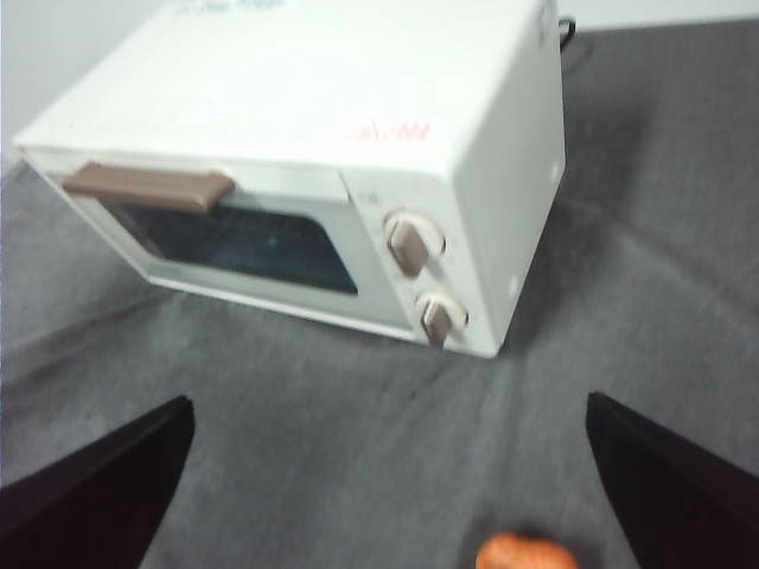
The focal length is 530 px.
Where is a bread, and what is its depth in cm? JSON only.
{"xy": [527, 552], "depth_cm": 29.2}
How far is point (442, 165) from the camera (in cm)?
24.9
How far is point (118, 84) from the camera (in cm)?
41.1
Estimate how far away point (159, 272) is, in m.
0.513
